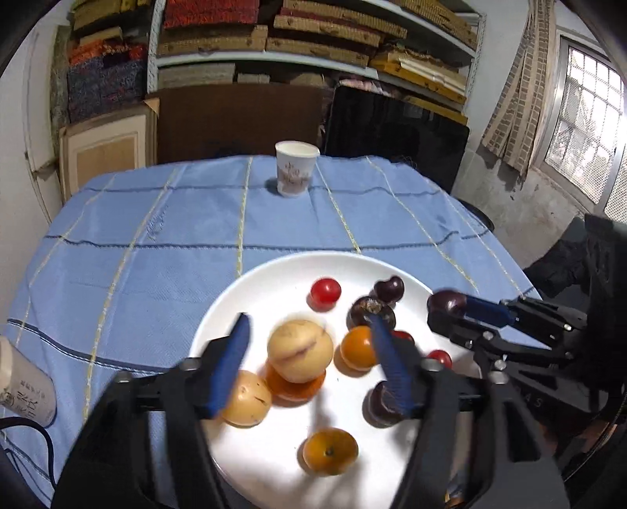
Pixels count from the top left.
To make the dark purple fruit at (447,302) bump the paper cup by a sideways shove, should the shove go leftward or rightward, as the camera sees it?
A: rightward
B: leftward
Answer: B
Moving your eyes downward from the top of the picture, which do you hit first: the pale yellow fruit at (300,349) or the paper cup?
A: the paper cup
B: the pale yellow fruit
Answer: A
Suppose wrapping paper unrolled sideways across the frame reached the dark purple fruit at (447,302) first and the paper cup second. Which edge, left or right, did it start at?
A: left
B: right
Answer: B
